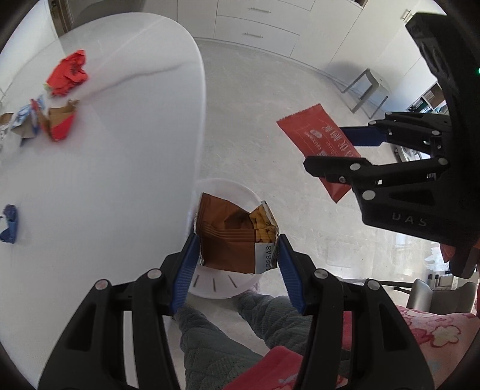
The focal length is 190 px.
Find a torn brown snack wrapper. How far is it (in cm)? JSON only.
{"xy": [232, 244], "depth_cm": 11.6}
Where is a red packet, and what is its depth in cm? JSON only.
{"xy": [310, 129], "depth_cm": 14.4}
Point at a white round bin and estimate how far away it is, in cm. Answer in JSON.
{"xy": [210, 283], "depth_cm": 39.2}
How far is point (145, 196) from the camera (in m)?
0.146
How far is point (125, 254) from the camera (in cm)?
12.8
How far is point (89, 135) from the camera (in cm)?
15.3
